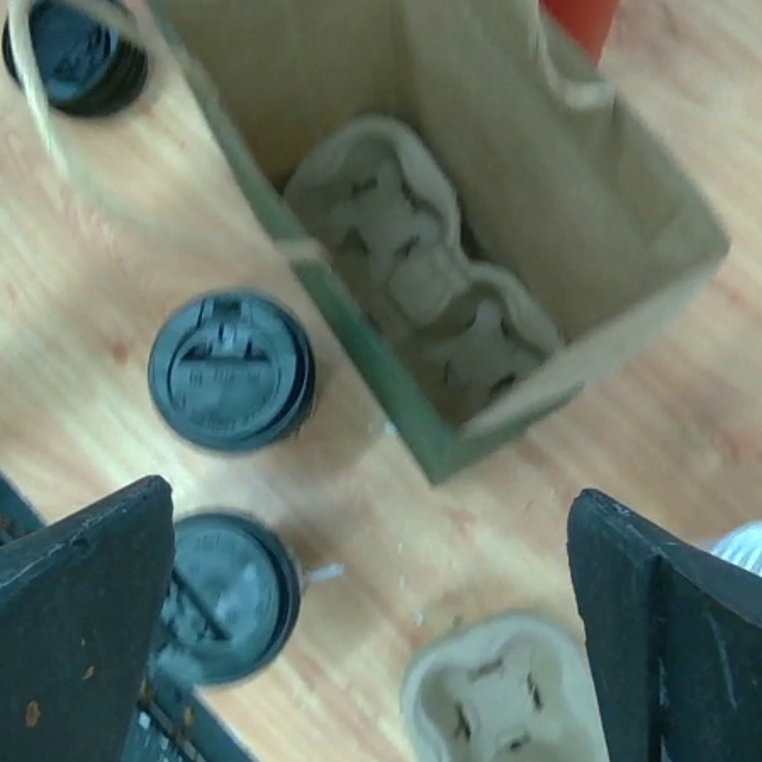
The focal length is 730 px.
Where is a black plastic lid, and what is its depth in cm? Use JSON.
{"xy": [233, 360], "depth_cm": 38.7}
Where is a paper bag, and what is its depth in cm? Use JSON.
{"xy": [588, 212], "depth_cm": 31.2}
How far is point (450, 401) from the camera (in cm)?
48.3
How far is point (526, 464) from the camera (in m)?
0.49
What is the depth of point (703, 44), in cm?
53.0
